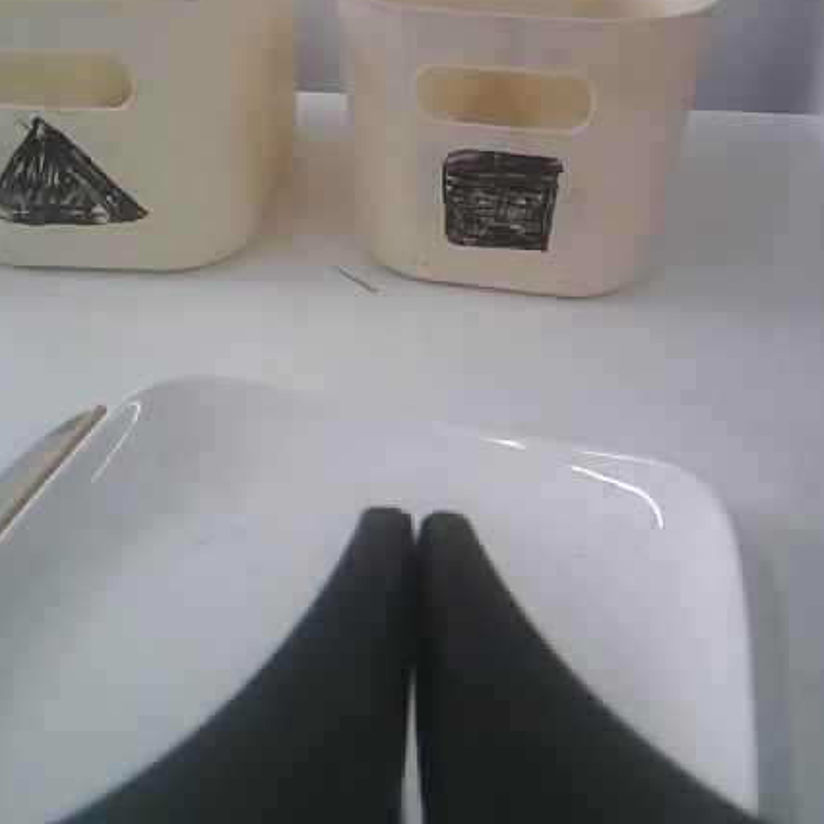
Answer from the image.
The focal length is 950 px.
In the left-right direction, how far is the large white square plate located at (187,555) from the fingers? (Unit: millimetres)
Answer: 85 mm to the left.
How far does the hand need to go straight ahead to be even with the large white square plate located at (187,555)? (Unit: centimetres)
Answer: 22 cm.
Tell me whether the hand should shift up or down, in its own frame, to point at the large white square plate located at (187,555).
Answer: Down.
